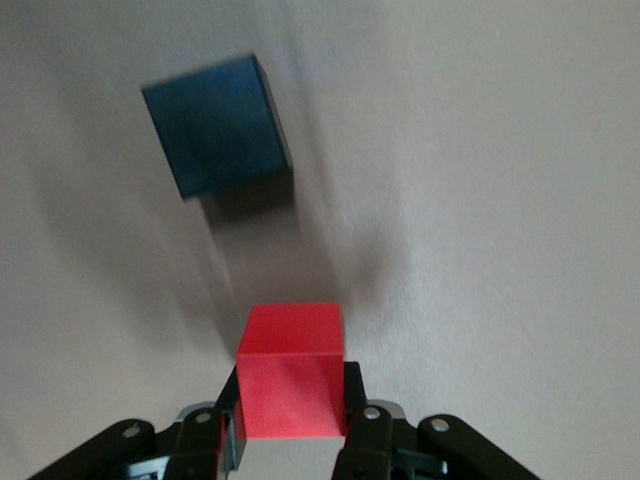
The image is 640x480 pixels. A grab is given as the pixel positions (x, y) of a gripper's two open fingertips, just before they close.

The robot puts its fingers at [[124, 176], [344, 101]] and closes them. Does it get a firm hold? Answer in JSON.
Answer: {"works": true}

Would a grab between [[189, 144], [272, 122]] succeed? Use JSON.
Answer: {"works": false, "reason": "too_narrow"}

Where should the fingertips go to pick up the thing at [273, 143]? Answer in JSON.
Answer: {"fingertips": [[153, 157], [309, 108]]}

